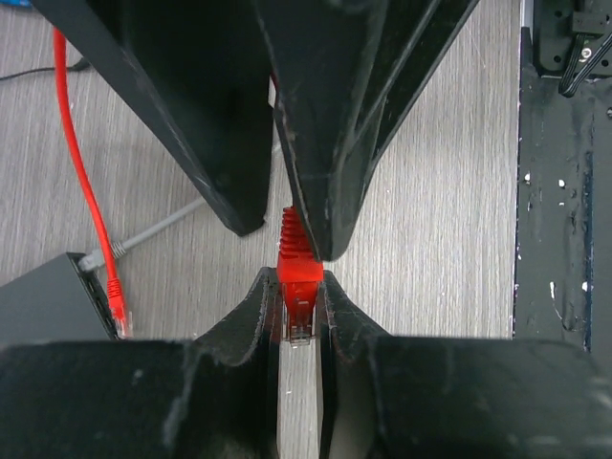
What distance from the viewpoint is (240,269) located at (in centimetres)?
29.6

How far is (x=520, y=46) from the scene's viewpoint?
1.054ft

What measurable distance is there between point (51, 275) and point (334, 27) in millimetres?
295

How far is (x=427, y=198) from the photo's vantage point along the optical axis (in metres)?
0.306

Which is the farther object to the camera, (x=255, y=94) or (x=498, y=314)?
(x=498, y=314)

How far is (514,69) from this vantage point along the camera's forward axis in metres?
0.319

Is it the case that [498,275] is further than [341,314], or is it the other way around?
[498,275]

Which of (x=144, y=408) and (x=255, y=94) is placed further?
(x=255, y=94)

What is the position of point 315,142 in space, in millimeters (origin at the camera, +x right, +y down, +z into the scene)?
(1, -16, 66)

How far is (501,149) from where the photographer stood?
1.024 feet

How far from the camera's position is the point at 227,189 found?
0.098 meters

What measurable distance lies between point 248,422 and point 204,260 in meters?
0.247

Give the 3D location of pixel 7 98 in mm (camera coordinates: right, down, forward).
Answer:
(-245, -108, 304)

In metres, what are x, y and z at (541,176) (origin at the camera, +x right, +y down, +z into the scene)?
(0.195, -0.046, 0.310)

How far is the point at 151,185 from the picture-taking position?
0.986ft

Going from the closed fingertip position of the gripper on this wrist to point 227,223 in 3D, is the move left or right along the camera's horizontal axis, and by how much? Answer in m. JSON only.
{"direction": "left", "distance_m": 0.020}

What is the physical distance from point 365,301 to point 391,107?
8.77 inches

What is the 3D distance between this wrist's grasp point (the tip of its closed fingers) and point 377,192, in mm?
175

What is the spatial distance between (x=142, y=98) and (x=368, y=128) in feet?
0.157

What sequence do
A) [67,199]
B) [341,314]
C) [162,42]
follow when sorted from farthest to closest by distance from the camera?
[67,199]
[341,314]
[162,42]

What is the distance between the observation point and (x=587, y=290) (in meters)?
0.302

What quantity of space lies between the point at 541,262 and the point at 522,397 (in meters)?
0.323

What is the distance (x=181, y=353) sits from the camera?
3.5cm

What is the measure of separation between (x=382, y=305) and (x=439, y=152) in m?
0.134

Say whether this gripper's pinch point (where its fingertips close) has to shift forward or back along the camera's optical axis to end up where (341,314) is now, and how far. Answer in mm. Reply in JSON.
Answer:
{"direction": "back", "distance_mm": 54}

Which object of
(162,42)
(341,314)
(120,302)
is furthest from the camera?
(120,302)

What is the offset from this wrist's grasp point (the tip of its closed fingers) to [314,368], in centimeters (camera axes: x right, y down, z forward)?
(0.9, 8.8, 14.2)
